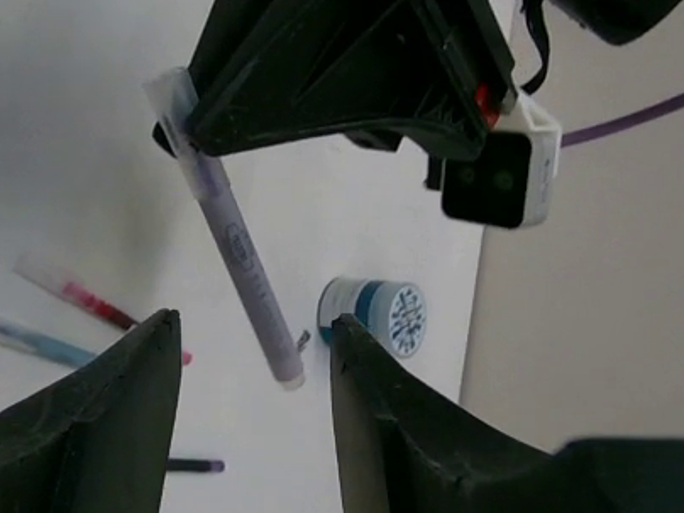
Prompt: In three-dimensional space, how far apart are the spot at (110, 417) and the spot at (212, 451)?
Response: I get 16.1 in.

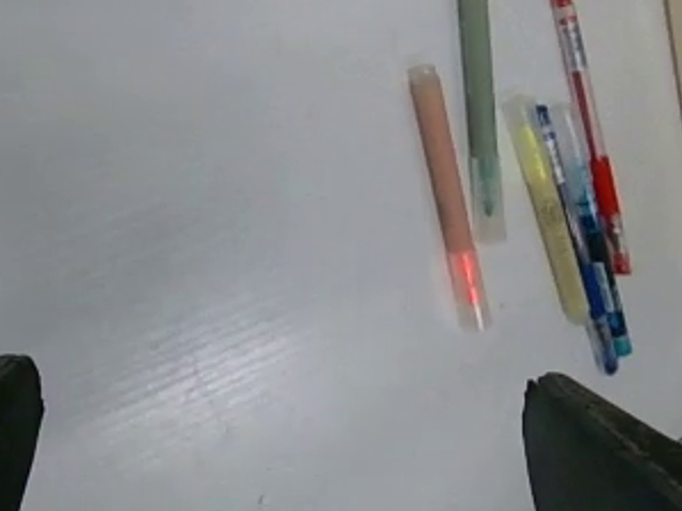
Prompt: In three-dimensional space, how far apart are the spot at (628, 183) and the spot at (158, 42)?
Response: I get 10.5 in.

